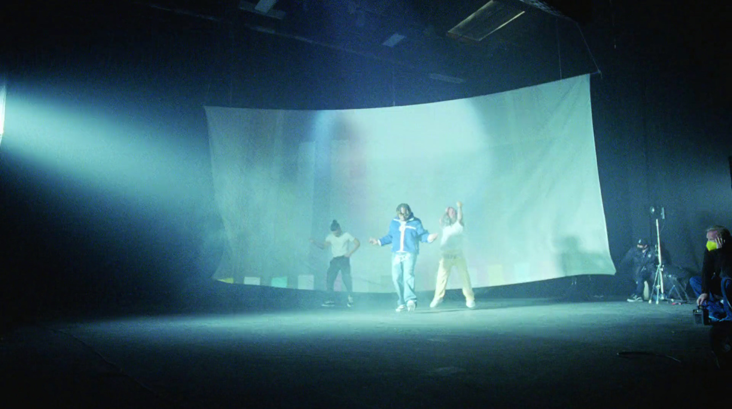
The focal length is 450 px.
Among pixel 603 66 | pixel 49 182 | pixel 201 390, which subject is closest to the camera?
pixel 201 390

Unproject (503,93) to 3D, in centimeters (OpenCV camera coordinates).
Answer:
(246, -199, 805)

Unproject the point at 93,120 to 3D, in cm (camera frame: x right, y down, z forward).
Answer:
(-493, -151, 813)

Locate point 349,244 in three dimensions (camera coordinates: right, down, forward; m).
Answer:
(-0.31, 0.75, 8.49)

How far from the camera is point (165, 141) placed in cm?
881

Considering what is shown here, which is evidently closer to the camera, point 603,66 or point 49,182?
point 49,182

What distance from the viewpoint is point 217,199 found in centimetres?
831

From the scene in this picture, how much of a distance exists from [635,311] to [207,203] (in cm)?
776

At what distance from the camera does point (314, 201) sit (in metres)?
8.55

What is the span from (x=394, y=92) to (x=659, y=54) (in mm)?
5256

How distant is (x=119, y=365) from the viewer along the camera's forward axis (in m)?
3.10

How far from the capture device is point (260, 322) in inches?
237

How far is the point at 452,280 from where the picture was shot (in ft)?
28.8

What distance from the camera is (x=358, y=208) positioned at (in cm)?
860

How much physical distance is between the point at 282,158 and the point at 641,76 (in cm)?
728

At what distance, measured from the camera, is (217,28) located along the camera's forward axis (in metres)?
8.64

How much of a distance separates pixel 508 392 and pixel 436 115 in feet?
22.5

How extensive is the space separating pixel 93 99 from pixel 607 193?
1072 centimetres

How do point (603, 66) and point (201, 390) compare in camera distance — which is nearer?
point (201, 390)

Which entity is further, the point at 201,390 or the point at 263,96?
the point at 263,96

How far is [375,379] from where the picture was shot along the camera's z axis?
8.55ft

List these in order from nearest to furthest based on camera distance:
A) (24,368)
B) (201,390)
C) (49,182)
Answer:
(201,390) → (24,368) → (49,182)

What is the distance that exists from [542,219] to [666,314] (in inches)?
86.6
